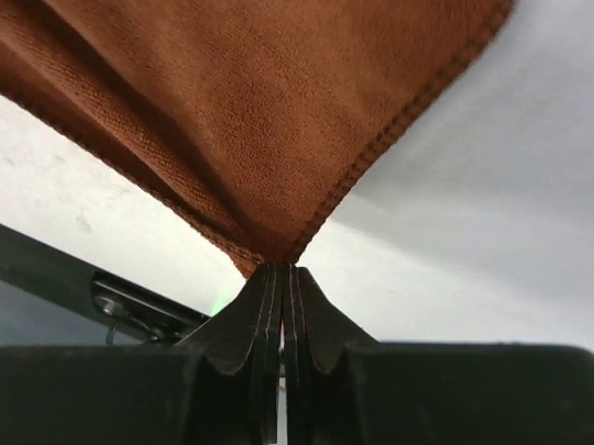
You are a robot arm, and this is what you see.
> What distance is pixel <52, 276> from the camera at?
(A) 23.3 inches
(B) 14.1 inches
(B)
> Check if pixel <30, 288> is closer to camera than the towel near <220, 82>.
(A) No
(B) Yes
(A)
> Find the depth of pixel <67, 73>.
(A) 2.9 inches
(B) 6.0 inches
(B)
